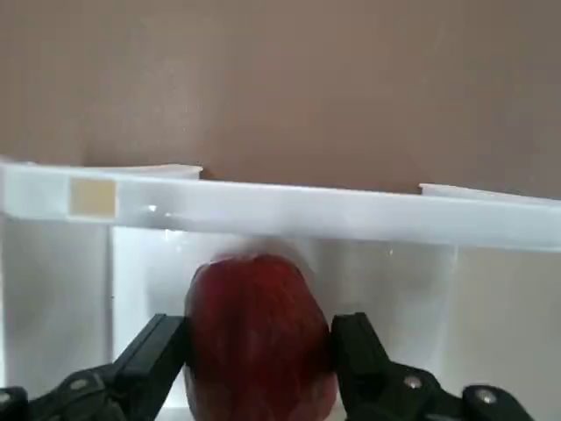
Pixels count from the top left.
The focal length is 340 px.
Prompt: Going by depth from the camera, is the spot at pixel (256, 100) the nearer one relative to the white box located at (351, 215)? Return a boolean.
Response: False

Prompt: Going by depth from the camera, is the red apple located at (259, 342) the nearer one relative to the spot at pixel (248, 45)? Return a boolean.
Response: True

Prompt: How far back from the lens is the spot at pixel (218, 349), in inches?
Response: 4.6 in.

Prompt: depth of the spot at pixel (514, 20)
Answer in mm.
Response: 181 mm.

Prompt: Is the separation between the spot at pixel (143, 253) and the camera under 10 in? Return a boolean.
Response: True

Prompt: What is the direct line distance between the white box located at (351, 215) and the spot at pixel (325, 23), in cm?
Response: 13.7 cm.

